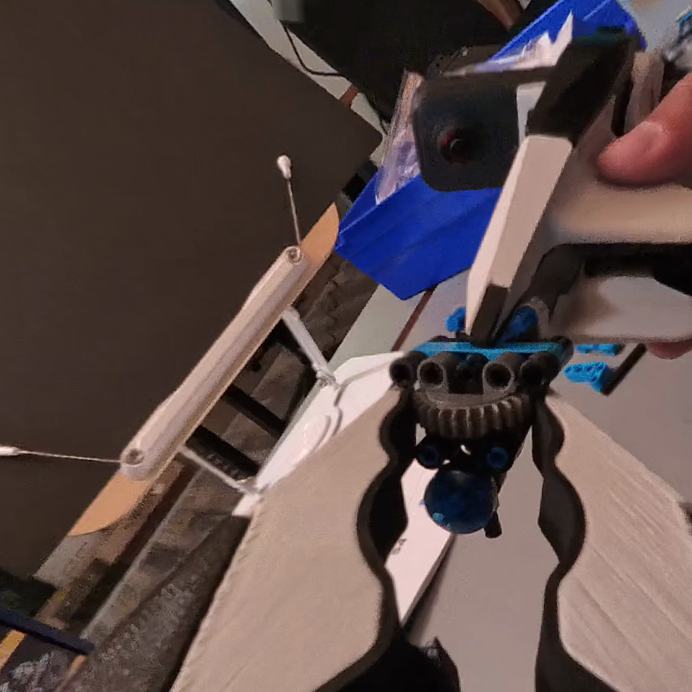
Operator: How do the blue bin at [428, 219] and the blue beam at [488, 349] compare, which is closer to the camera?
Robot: the blue beam
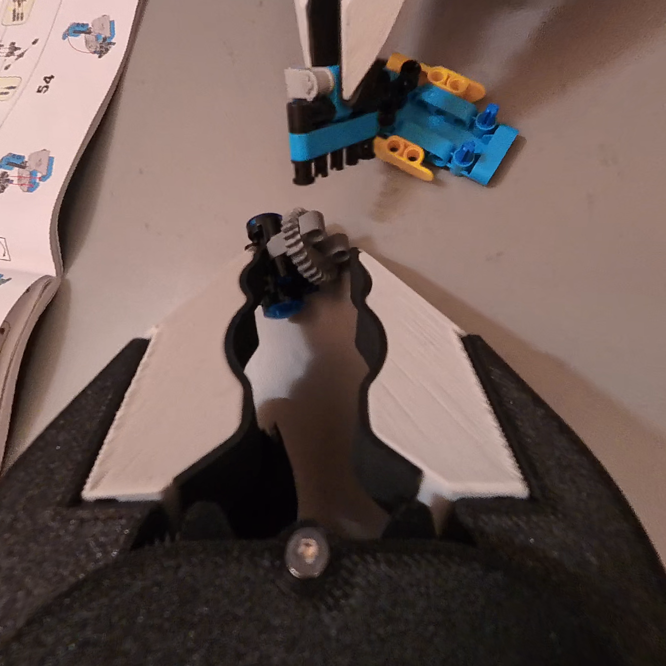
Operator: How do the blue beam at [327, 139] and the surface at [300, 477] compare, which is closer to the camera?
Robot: the blue beam at [327, 139]
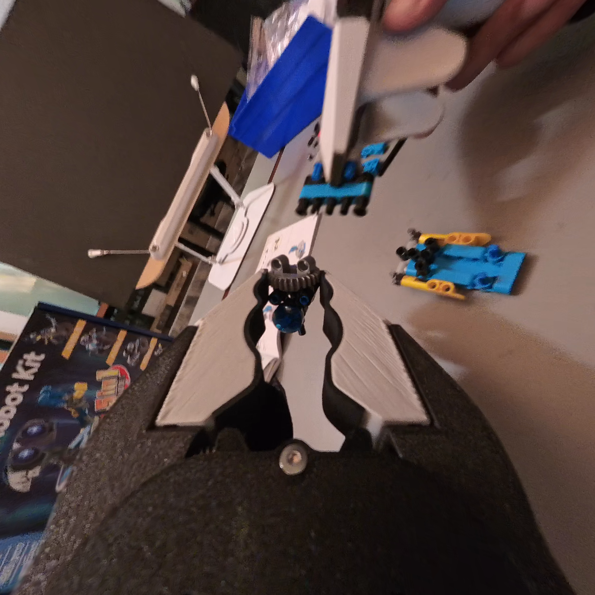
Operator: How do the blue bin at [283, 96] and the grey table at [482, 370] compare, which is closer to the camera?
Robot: the grey table
